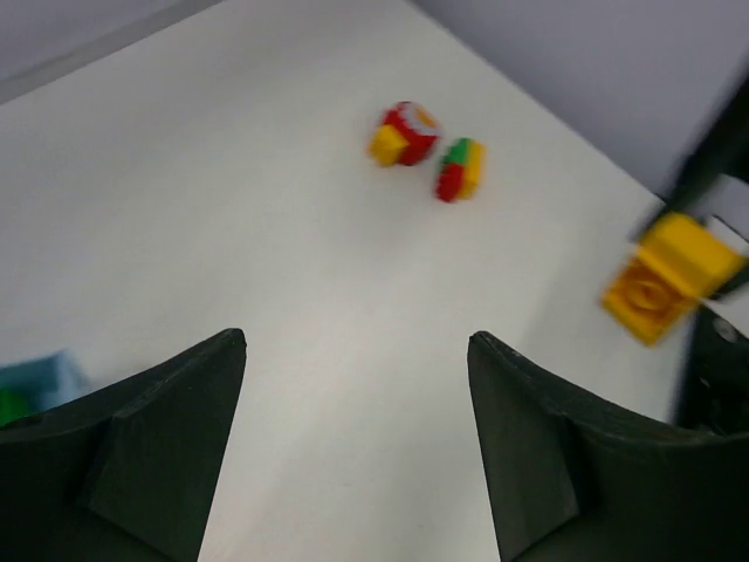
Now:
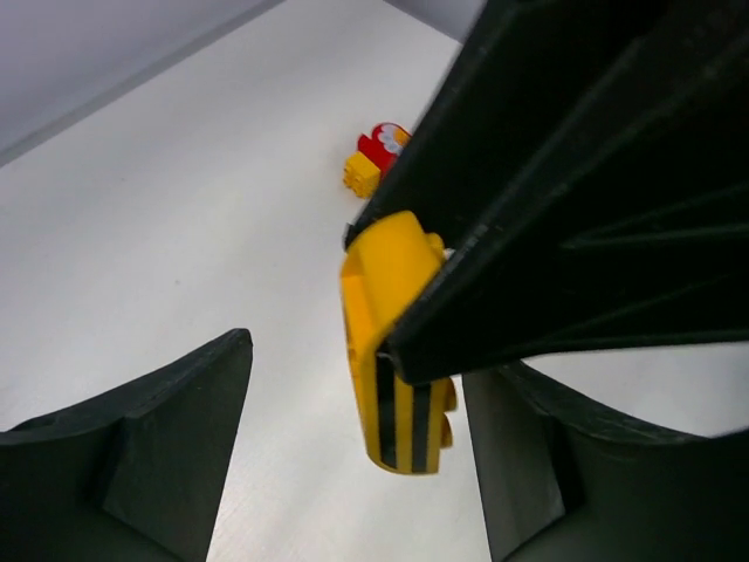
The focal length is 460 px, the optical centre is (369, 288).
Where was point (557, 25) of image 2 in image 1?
out of view
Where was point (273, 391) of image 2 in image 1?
[326, 332]
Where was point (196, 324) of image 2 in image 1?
[250, 269]
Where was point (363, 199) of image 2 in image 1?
[385, 168]
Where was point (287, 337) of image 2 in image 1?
[333, 285]
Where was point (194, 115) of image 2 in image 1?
[224, 67]
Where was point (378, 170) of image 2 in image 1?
[405, 143]
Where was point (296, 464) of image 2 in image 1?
[352, 394]
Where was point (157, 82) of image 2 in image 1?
[181, 27]
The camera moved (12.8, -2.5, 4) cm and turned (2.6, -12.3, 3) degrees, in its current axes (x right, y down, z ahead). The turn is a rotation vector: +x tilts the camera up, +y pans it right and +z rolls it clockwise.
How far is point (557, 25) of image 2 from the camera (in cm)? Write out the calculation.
Same point in image 1: out of view, so can't triangulate
Estimated depth ≈ 9.0 cm
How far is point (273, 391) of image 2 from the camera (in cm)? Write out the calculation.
Same point in image 1: (326, 332)
Lens distortion: small
Corrected for the turn = (326, 332) rotated by (-2.6, 12.3, -3) degrees = (428, 353)
Parallax in x = 428 - 273 = 155 px
Pixels from centre = 428 - 369 = 59 px
Depth = (focal length * move right - pixels from centre * move ahead) / parallax = (460 * 12.8 - 59 * 4) / 155 = (5888 - 236) / 155 = 5652 / 155 = 36.5 cm
